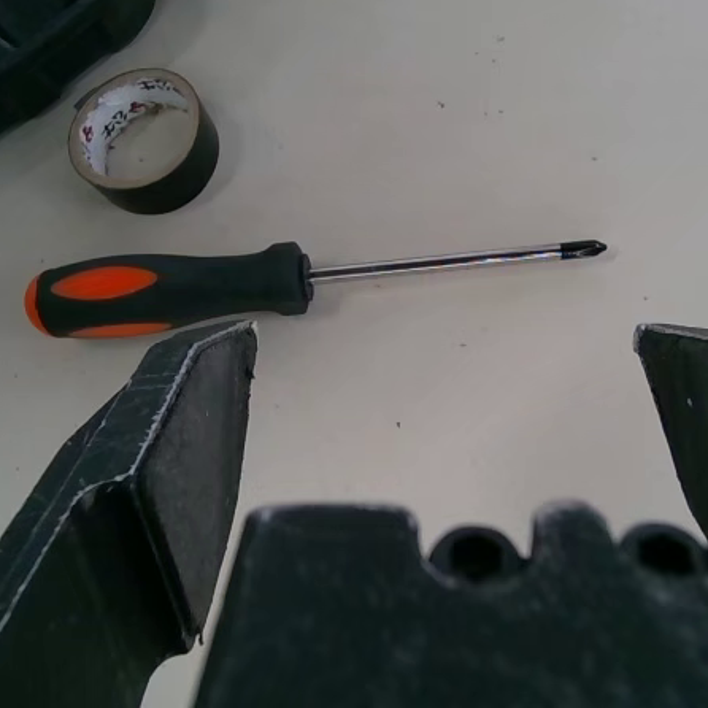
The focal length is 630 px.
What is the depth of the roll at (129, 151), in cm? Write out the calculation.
True span ≈ 4.9 cm
Endpoints: (85, 178), (202, 108)
Apparent span = √((202 - 85)² + (178 - 108)²) = 136 px
Depth = focal length × true span / apparent span = 630 × 4.9 / 136 = 22.7 cm
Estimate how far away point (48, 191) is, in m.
0.239
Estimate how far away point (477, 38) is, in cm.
24.4
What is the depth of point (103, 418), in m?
0.066
